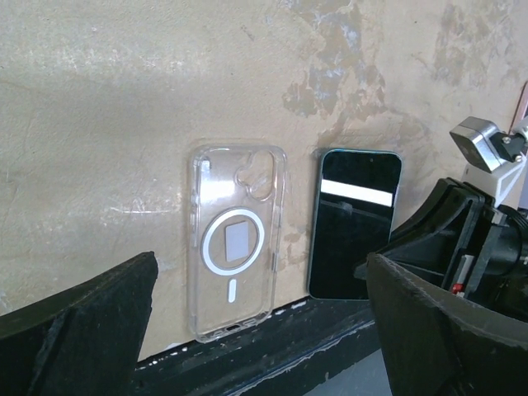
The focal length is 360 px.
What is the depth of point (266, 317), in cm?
31.4
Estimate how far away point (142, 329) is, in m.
0.131
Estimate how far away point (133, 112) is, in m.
0.207
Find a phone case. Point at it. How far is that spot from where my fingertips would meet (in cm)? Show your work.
Where the fingertips would meet: at (261, 259), depth: about 14.8 cm
Phone case: at (237, 176), depth: about 26.3 cm
Ahead = object depth - fingertip depth = 26.3 - 14.8 = 11.5 cm
Right of the fingertips: about -2.4 cm
Down from the fingertips: about -4.2 cm
Total distance = sqrt(ahead^2 + right^2 + down^2) = sqrt(11.5^2 + (-2.4)^2 + (-4.2)^2) = 12.5 cm
